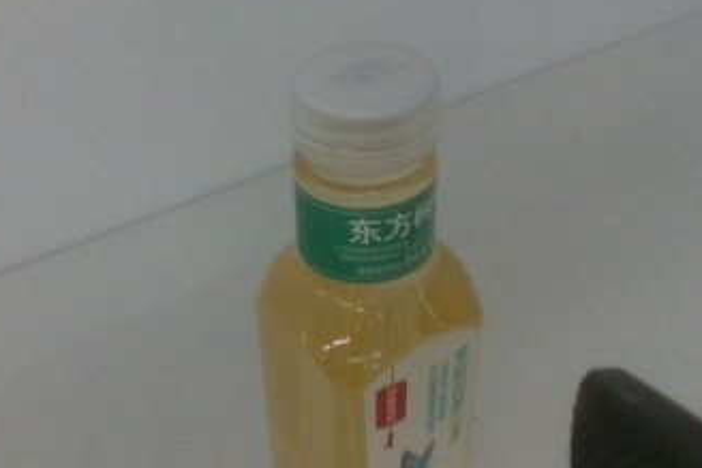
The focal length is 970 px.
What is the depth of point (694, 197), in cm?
52.2
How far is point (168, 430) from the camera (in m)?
0.428
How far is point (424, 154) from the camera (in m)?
0.257
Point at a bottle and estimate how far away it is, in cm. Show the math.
Pixel: (369, 306)
Endpoints: (257, 315), (480, 315)
Span in pixels = 480 - 257 = 223 px
Actual span ≈ 6.8 cm
Distance = focal length × actual span / span in pixels = 970 × 6.8 / 223 = 29.6 cm
